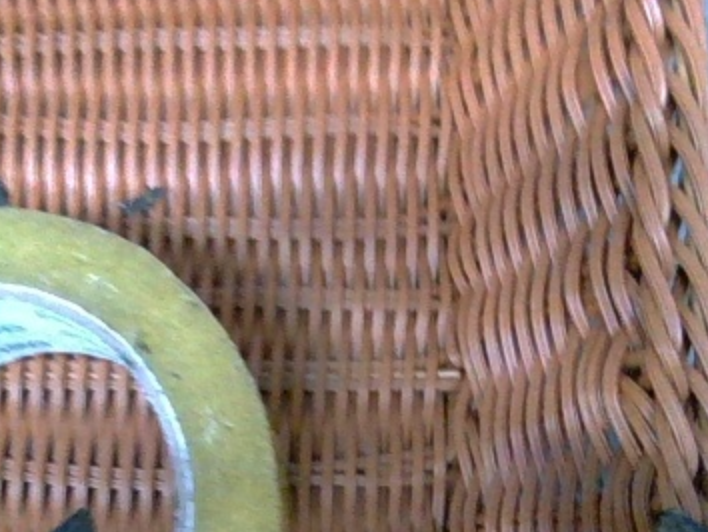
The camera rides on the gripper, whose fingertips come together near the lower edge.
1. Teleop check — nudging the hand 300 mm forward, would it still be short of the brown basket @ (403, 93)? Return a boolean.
false
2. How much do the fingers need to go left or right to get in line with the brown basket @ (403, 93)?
right by 1.9 cm
